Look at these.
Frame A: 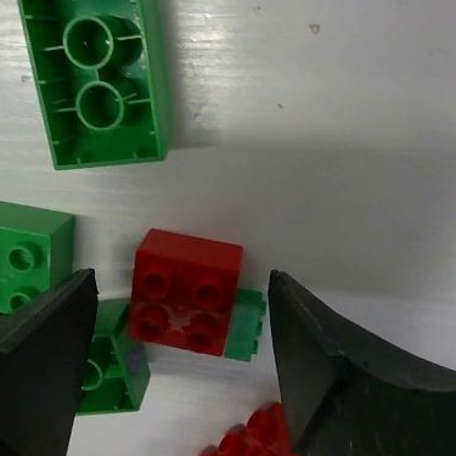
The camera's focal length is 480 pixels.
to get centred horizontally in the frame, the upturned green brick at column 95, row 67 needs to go right.
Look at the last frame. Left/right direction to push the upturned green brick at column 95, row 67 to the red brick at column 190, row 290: right.
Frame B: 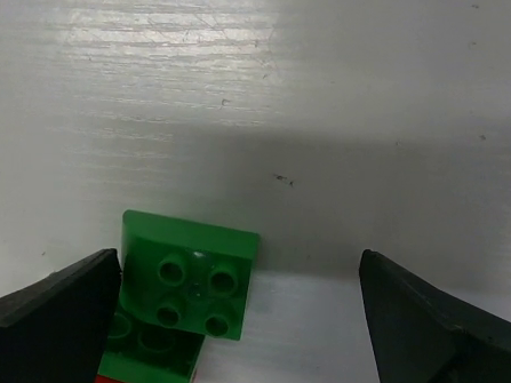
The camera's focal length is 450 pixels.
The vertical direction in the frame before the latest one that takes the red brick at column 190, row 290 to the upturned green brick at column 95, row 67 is up.
